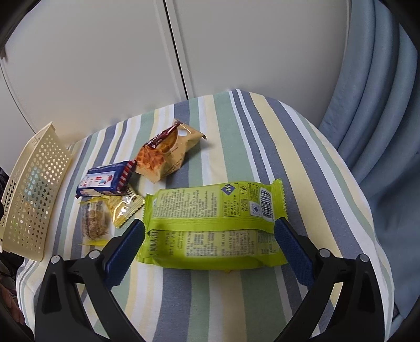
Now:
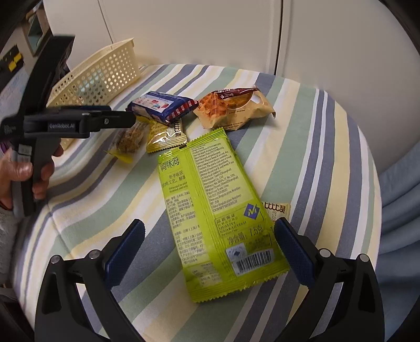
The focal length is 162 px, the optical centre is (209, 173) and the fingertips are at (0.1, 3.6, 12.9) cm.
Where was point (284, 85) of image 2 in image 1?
[200, 104]
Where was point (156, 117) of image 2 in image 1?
[107, 192]
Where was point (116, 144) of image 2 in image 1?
[86, 234]
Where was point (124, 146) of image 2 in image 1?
[94, 232]
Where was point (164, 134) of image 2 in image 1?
[122, 204]
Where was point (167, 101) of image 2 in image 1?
[109, 173]
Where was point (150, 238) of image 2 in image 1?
[166, 298]
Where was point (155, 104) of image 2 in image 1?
[100, 180]
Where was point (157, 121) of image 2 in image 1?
[109, 195]
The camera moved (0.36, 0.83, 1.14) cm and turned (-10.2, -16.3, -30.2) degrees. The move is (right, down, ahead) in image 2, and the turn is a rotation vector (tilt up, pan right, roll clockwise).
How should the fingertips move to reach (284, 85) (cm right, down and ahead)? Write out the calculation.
Match in image 1: (200, 104)
Lens distortion: too large to triangulate
Depth by eye ≈ 24.0 cm
Right of the camera ≈ 13.7 cm
Down from the camera ≈ -16.0 cm
From the fingertips = (right, down, depth) - fingertips = (13.7, -16.0, 24.0) - (0.1, 3.6, 12.9) = (13.6, -19.6, 11.1) cm
Would closing now pinch that exact spot? no
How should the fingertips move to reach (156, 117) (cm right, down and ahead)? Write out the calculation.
Match in image 1: (107, 192)
Lens distortion: too large to triangulate
Depth by eye ≈ 19.5 cm
Right of the camera ≈ -6.9 cm
Down from the camera ≈ -7.3 cm
From the fingertips = (right, down, depth) - fingertips = (-6.9, -7.3, 19.5) - (0.1, 3.6, 12.9) = (-7.0, -10.9, 6.6) cm
Would closing now pinch that exact spot? no
